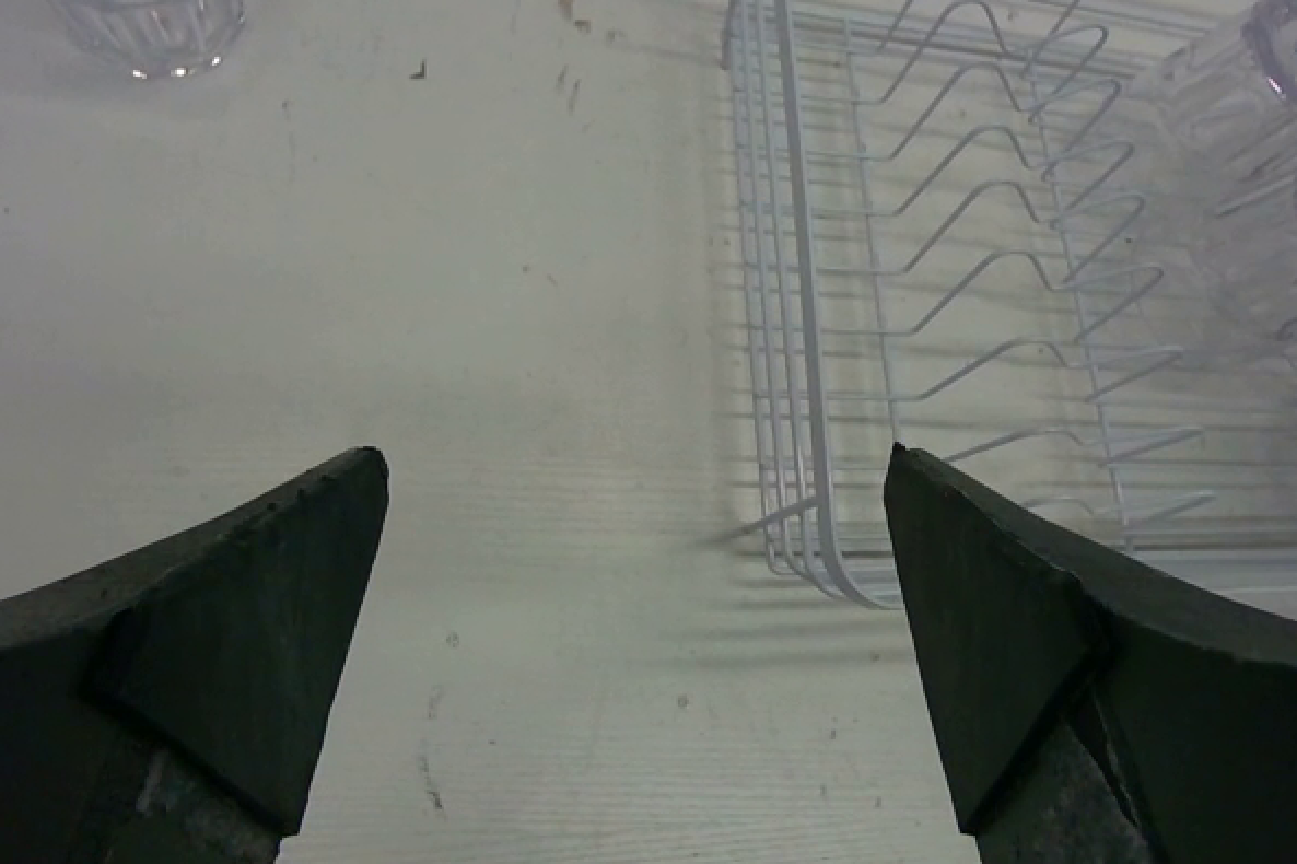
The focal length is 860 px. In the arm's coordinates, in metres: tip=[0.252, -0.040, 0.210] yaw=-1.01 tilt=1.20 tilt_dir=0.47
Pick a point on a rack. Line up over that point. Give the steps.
Rack: pixel (950, 294)
Going straight down, the gripper lands at: (520, 600)
Error right in the image: about 0.197 m
Error up in the image: about 0.148 m
Image right, in the arm's axes = (cos(yaw), sin(yaw)) = (cos(-1.01), sin(-1.01)) = (0.532, -0.847)
Image up, in the arm's axes = (-sin(yaw), cos(yaw)) = (0.847, 0.532)
Move = error right * image right + error up * image up = 0.197 * (0.532, -0.847) + 0.148 * (0.847, 0.532) = (0.230, -0.088) m
New position = tip + move = (0.252, -0.040) + (0.230, -0.088) = (0.482, -0.128) m
Length of the move = sqrt(0.230^2 + (-0.088)^2) = 0.246 m
Lined up already (within 0.02 m)? 0.246 >= 0.02, so no
